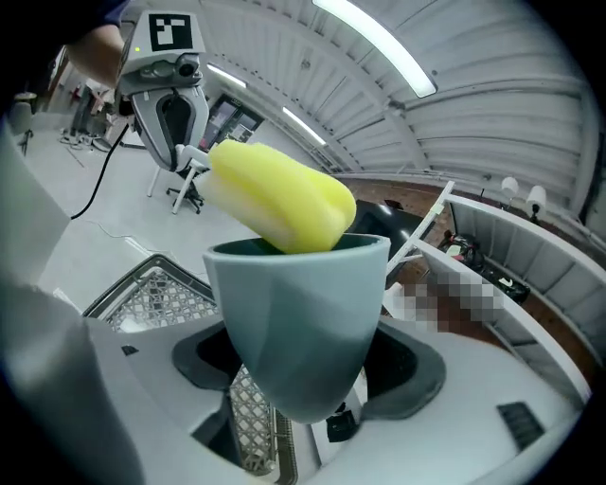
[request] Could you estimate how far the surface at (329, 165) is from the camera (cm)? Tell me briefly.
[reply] About 434 cm.
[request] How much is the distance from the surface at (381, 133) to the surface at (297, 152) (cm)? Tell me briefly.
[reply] It's about 309 cm.
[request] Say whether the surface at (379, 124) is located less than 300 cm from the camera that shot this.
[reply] yes
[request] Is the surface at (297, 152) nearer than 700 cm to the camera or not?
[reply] yes
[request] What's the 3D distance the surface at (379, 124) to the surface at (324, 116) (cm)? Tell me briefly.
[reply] About 128 cm.
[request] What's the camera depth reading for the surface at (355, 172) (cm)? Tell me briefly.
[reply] 332 cm or so.
